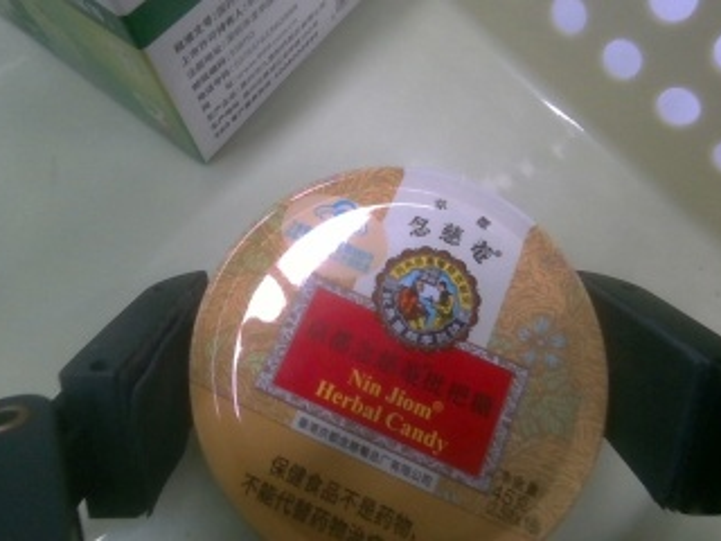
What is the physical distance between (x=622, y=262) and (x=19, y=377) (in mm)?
136

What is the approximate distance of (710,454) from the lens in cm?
6.7

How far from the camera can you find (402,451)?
7.9cm

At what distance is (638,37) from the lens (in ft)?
0.326

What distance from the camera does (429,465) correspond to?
78 millimetres

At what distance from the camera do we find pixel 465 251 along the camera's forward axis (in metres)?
0.087

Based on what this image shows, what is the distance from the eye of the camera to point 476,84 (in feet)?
0.411

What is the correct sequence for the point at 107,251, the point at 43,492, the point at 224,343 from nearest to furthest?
the point at 43,492, the point at 224,343, the point at 107,251

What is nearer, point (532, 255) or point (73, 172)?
point (532, 255)

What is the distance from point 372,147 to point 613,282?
6.1cm

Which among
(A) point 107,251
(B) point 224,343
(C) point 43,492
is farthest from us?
(A) point 107,251

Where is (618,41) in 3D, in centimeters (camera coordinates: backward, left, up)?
(-10.3, -5.3, 4.7)

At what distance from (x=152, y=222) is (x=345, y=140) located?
1.96 inches

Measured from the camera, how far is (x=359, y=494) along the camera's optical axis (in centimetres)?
7.7

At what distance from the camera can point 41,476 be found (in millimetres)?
50

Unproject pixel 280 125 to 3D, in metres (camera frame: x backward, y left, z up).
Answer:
(-0.120, 0.020, 0.036)

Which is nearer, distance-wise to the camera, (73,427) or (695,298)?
(73,427)

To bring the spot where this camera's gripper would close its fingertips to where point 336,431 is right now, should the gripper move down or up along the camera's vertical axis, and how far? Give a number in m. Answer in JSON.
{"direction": "down", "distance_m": 0.019}

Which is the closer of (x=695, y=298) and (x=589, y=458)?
(x=589, y=458)

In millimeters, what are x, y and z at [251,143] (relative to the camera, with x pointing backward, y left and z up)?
(-118, 27, 31)

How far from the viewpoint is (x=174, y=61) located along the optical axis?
0.084 m

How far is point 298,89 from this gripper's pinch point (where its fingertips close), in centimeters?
5.8

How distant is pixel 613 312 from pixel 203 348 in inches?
2.57

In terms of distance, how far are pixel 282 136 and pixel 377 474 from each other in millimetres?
80

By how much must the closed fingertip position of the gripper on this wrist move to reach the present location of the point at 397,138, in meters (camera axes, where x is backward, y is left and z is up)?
(-0.006, -0.004, 0.040)

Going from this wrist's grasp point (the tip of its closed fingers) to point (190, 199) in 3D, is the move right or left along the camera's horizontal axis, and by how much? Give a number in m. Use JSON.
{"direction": "left", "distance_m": 0.045}

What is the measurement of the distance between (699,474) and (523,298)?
3.4cm
